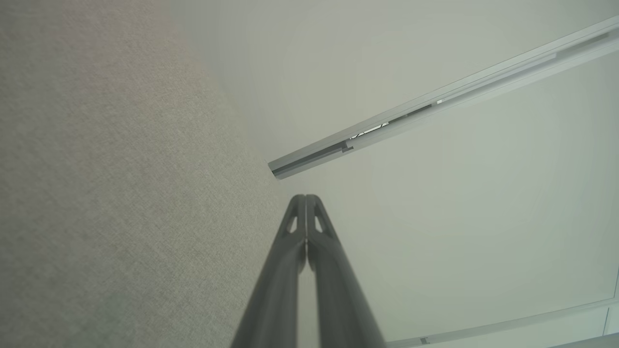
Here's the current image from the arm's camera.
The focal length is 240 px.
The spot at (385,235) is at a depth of 85 centimetres.
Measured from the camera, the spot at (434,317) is 101 centimetres away.
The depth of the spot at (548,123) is 63 centimetres.
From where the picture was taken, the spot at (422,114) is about 66 centimetres away.
